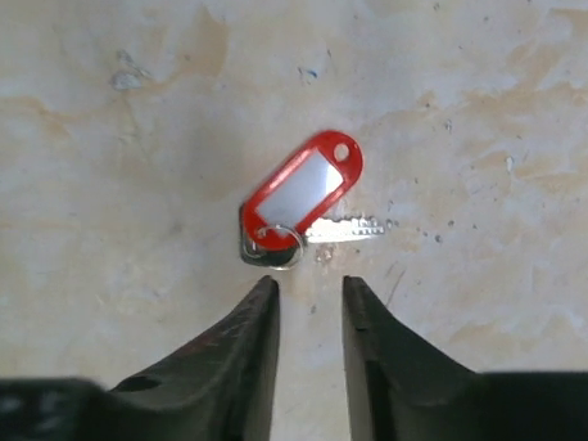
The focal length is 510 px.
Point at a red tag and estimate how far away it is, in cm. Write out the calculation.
Position in the image: (316, 176)
Opposite edges: (254, 240), (351, 139)
Size in pixels = sqrt((351 - 254)**2 + (240 - 139)**2) = 140 px
Physical size ~ 4.9 cm
Distance from the camera = focal length * physical size / size in pixels = 510 * 4.9 / 140 = 17.9 cm
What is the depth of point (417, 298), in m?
0.196
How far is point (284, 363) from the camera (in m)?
0.189
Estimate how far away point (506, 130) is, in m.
0.188
